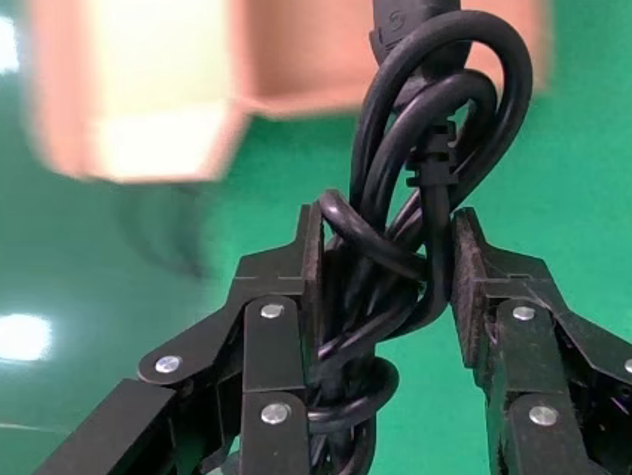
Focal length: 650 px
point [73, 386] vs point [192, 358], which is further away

point [73, 386]

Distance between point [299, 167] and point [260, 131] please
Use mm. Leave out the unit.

39

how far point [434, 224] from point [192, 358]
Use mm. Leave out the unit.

70

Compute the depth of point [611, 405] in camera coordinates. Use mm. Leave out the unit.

108

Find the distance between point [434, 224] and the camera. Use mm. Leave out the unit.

155

